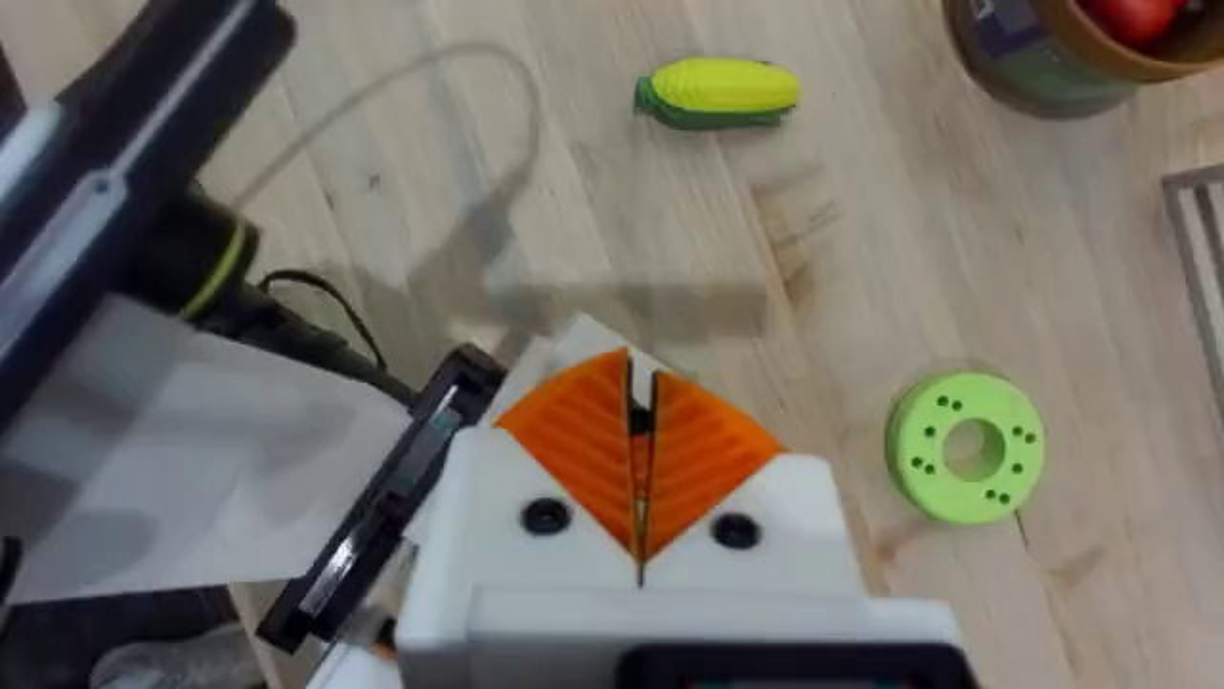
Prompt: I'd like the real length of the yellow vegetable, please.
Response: 9.0 centimeters

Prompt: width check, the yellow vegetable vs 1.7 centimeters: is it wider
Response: Yes

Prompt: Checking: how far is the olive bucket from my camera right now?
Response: 35.2 centimeters

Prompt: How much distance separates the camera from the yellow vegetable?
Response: 37.1 centimeters

